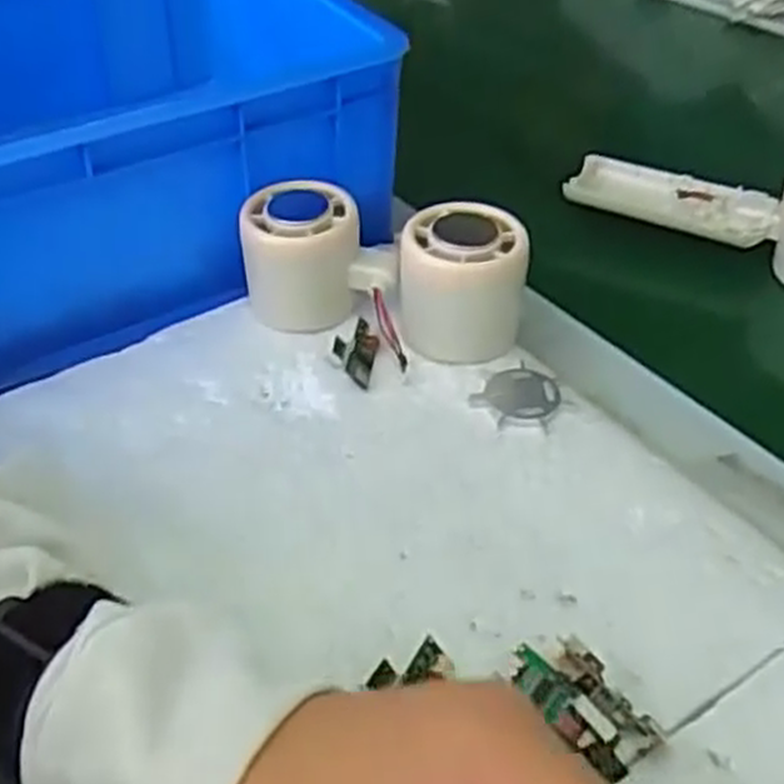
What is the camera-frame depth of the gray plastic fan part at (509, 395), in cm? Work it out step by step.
Edges: (469, 397), (561, 397)
Physical size across the view ≈ 4.0 cm
Size in the image = 561 - 469 = 92 px
Focal length ≈ 940 px
Depth = focal length × physical size / size in the image = 940 × 4.0 / 92 = 40.9 cm
